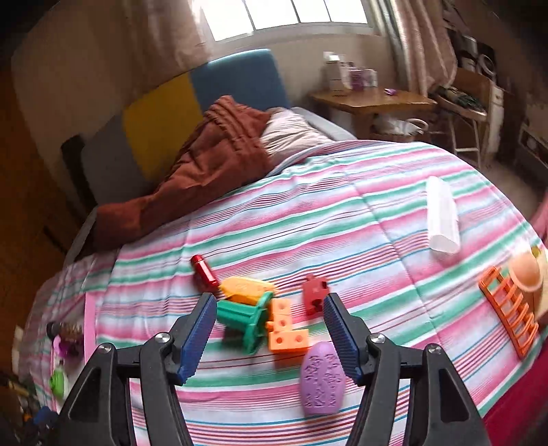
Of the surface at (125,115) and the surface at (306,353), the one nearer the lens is the surface at (306,353).
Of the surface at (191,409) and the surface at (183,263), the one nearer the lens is the surface at (191,409).
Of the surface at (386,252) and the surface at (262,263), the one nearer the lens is the surface at (386,252).
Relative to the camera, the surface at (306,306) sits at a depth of 22.4 cm.
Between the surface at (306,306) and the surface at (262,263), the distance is 9.9 cm.
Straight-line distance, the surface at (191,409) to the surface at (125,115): 111.9 cm.
